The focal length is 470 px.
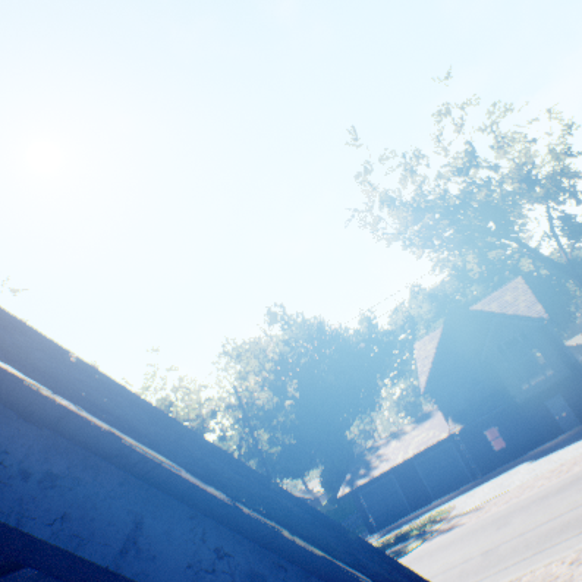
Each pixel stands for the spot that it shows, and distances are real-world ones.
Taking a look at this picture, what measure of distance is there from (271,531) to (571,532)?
53.0ft

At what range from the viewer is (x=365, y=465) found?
41053mm

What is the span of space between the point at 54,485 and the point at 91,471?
89 mm

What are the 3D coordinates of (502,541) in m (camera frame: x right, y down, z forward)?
(7.52, 8.66, 16.99)

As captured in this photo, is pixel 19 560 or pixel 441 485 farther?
pixel 441 485

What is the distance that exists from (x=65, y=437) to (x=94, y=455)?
82 mm

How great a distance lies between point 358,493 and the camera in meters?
39.7

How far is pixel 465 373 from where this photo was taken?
117 ft

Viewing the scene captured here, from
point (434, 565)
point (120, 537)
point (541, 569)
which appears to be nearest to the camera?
point (120, 537)

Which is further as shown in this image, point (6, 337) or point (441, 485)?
point (441, 485)

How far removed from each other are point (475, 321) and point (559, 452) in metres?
11.3

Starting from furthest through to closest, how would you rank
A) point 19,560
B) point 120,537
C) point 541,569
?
point 541,569 → point 120,537 → point 19,560

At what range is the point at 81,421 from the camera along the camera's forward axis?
3.78 ft

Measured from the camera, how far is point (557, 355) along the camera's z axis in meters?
31.9

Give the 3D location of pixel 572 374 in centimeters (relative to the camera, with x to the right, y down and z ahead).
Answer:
(1970, 569, 3172)

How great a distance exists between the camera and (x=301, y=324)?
231 ft

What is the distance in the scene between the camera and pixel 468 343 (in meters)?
35.8

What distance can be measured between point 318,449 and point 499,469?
3521cm

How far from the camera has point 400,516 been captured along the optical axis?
3770 centimetres

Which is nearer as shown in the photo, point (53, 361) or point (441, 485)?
point (53, 361)

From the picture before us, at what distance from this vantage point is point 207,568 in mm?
1286

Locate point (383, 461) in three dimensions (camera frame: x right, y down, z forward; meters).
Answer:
(7.73, 13.38, 39.14)

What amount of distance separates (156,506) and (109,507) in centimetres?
13
